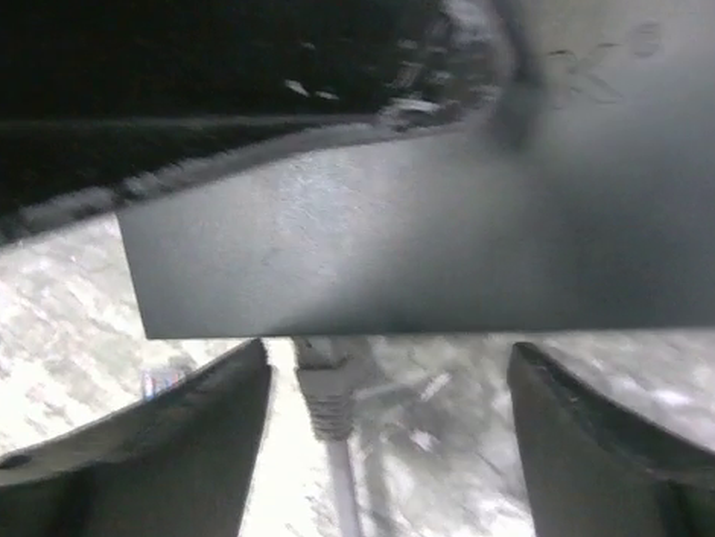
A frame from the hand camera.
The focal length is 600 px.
### Say the depth of the pale plug seen at (323, 378). Answer in centimetres. Number only.
15.7

### Given 14 cm, is the spot at pixel (37, 370) nearer the camera than that? Write 1 for yes and 0 for no.
0

### How distant is the spot at pixel (236, 256) from the pale plug seen at (323, 378) in centimetres? Number only.
4.0

### What's the 3D distance the spot at pixel (152, 324) to the spot at pixel (203, 193) in centimetres? Number only.
3.9

### Camera-to-spot at pixel (184, 514) range in centimetres? Number only.
9.7

### is the spot at pixel (583, 67) behind the spot at pixel (152, 324) depth-wise
Write 1 for yes and 0 for no.
0

### whether the spot at pixel (627, 14) is farther from the viewer than the spot at pixel (203, 193)
Write 1 for yes and 0 for no.
0

### How far away from the viewer does the spot at pixel (236, 256) sit in centimetres? Number only.
14.2

